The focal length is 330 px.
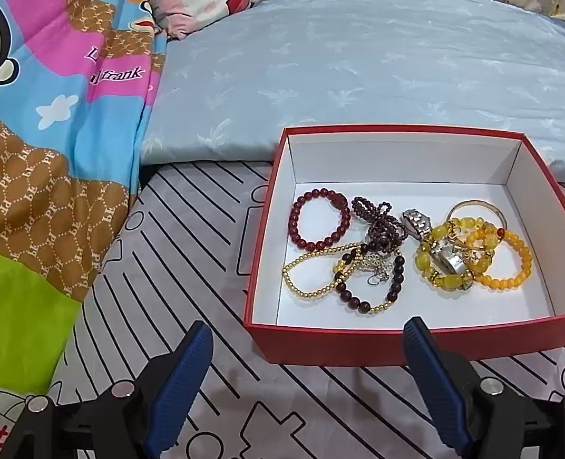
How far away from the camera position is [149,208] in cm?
32.7

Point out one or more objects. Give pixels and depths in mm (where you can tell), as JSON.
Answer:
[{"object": "lone dark red bracelet", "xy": [320, 221]}, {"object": "red box", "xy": [376, 347], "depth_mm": 160}]

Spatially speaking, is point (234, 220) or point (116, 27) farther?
point (116, 27)

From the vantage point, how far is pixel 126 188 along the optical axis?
0.340 meters

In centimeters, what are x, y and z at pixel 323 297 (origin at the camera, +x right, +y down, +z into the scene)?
(3.0, 5.0, 23.2)

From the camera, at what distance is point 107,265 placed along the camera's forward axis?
0.933ft

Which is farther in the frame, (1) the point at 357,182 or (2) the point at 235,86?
(2) the point at 235,86

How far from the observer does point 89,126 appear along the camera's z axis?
358 mm

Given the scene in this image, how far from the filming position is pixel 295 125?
1.051 feet

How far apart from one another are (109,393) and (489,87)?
19.26 inches

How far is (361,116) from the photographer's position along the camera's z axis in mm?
321

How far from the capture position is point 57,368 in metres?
0.218

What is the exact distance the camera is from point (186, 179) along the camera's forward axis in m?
0.348

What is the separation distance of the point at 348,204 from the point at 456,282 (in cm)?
11.9

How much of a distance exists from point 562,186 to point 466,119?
137mm

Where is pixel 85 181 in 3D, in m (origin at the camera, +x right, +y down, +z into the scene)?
(-0.238, -0.058, 0.336)

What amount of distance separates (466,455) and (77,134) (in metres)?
0.460
